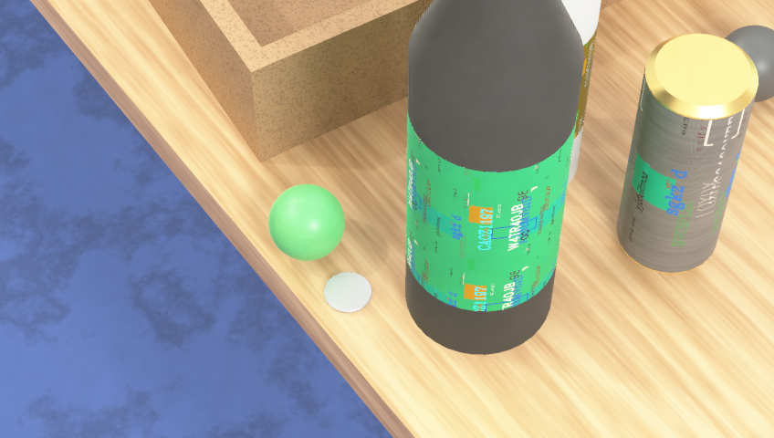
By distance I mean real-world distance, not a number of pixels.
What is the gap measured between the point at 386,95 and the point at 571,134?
0.214 meters

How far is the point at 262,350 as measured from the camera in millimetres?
1819

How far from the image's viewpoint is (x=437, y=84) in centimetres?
71.9

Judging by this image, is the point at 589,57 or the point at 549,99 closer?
the point at 549,99

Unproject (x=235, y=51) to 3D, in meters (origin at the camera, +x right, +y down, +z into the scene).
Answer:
(-0.079, -0.087, 0.890)

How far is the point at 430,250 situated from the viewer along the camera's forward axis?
811 millimetres

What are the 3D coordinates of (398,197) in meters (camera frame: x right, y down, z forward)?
(0.006, -0.012, 0.925)

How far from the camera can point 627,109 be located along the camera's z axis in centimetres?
96.1

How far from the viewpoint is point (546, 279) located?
83.9 cm

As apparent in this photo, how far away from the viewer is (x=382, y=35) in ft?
2.999

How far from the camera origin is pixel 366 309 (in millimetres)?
882

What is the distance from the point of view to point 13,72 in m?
2.052

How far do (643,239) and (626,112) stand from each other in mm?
110

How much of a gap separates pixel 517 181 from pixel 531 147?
0.072ft

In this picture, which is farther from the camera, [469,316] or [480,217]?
[469,316]

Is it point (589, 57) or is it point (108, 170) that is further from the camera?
point (108, 170)

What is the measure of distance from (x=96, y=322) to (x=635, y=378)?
1076mm
